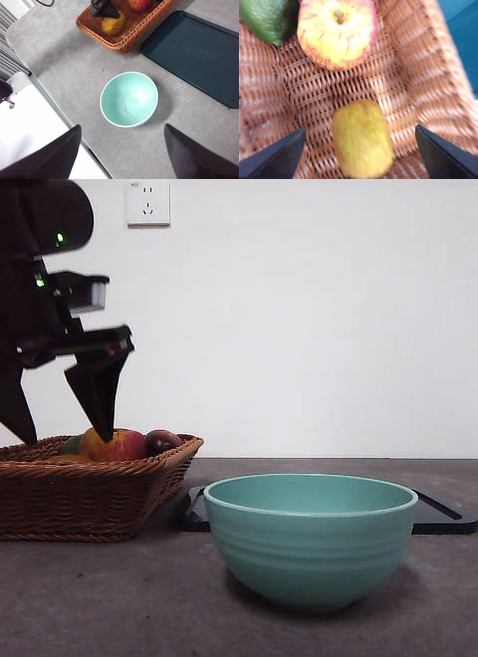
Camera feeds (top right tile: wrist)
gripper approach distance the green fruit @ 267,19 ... 0.056 metres.
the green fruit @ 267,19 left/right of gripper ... Left.
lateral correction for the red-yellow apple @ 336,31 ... 0.019 metres left.
